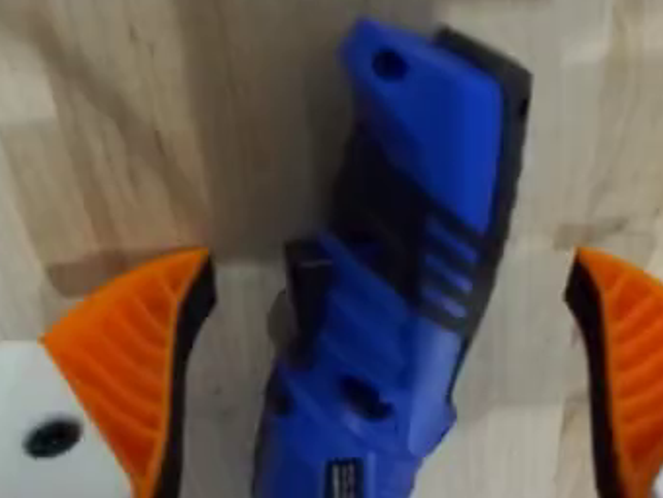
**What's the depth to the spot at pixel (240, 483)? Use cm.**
Approximately 25.0 cm.

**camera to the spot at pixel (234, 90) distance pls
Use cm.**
The spot at pixel (234, 90) sits about 17.8 cm away.

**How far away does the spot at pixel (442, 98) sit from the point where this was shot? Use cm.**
Close to 14.4 cm.

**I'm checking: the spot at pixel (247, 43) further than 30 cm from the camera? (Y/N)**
N.

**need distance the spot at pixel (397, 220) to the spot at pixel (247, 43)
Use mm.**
About 57 mm, straight-line.

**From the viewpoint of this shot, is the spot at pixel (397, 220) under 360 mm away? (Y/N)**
Y.

